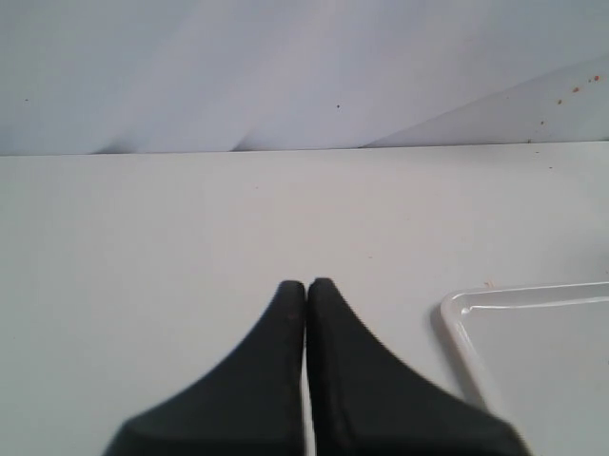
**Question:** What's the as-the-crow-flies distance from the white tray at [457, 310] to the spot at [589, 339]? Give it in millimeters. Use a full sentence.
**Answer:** The actual distance between the white tray at [457, 310] and the spot at [589, 339] is close to 99 mm.

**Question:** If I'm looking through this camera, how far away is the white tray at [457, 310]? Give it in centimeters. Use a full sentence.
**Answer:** In camera coordinates, the white tray at [457, 310] has a depth of 39.5 cm.

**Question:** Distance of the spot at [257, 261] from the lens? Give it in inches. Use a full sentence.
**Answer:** The estimated depth of the spot at [257, 261] from the camera is 18.3 in.

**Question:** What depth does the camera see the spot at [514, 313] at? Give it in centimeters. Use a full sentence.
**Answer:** Along the camera's viewing axis, the spot at [514, 313] is 39.4 cm out.

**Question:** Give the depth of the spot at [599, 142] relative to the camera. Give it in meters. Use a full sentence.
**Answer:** In this image, the depth of the spot at [599, 142] is roughly 0.691 m.

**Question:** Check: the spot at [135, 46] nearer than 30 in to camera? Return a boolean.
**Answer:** true

